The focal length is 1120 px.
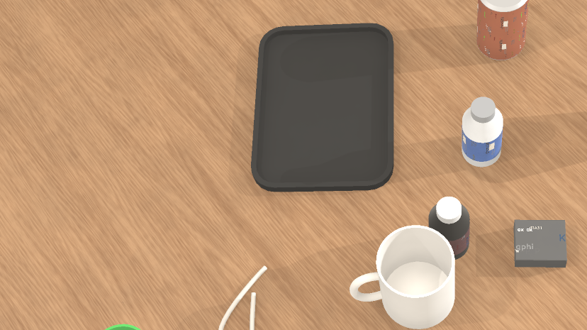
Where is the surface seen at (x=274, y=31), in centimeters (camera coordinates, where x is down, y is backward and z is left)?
(-18.9, -159.9, 2.7)

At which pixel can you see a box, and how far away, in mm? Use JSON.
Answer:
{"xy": [540, 243], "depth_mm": 1388}

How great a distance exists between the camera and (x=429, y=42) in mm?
1573

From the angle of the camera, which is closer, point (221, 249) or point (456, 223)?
point (456, 223)

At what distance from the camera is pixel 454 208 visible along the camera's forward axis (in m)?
1.339

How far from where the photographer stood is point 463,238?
4.503 feet

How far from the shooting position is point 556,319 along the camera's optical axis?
4.478 ft

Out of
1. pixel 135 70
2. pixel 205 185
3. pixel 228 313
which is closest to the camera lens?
pixel 228 313

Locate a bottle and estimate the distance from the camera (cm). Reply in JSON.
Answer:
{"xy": [451, 223], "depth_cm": 134.5}

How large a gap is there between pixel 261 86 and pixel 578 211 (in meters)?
0.459

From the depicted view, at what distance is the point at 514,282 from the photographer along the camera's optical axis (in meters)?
1.394

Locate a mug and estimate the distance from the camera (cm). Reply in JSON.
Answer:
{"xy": [412, 273], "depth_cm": 141.2}

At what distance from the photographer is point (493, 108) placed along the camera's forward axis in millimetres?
1385

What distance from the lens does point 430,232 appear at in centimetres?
132.8

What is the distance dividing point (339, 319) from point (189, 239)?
0.229m

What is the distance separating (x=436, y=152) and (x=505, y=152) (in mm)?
90

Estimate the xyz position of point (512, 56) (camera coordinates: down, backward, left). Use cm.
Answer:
(-14.8, -153.6, -29.9)

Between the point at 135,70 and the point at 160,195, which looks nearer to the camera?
the point at 160,195

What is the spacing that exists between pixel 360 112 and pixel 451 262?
299mm

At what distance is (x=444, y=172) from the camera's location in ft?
4.843

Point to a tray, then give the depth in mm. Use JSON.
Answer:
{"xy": [324, 108], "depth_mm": 1541}
